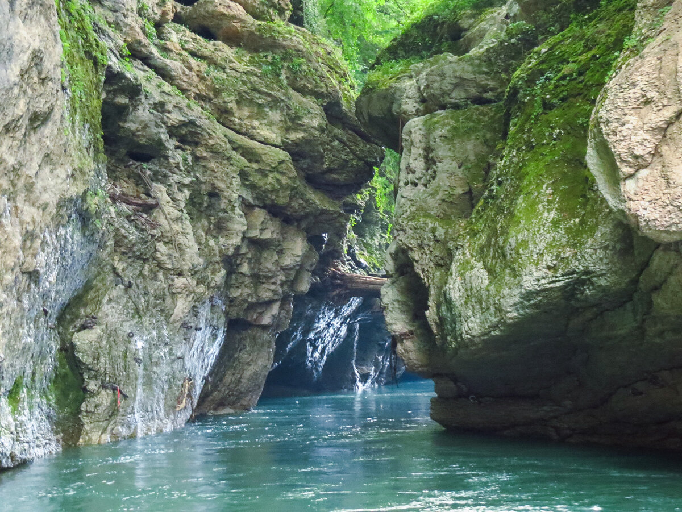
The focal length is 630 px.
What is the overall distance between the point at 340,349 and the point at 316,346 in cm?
311

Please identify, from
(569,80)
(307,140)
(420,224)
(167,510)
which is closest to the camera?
(167,510)

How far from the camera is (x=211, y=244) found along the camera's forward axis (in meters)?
14.6

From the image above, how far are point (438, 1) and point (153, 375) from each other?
10.6 meters

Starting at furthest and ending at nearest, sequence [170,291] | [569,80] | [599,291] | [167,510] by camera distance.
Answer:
1. [170,291]
2. [569,80]
3. [599,291]
4. [167,510]

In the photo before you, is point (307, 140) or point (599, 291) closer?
point (599, 291)

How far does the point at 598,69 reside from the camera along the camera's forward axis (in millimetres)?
8742

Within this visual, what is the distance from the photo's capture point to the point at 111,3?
495 inches

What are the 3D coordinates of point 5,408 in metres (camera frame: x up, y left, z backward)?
(-1.96, 4.30, -8.12)

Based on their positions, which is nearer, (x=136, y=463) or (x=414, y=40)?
(x=136, y=463)

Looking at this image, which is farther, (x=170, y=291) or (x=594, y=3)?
(x=170, y=291)

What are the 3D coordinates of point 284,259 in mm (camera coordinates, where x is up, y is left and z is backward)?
(-95, 1574, -17625)

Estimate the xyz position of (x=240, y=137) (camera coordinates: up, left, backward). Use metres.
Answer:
(2.96, 2.50, -15.79)

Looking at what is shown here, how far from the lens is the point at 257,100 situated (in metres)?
16.1

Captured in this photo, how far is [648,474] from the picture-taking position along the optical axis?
7141mm

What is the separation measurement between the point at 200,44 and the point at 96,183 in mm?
6383

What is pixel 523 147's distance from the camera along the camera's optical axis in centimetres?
938

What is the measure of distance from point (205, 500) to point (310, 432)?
6938mm

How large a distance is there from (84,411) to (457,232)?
697 centimetres

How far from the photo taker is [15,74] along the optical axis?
6.84 m

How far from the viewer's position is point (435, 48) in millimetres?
14492

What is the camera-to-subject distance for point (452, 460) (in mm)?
8578

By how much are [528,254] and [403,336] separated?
3.96 metres
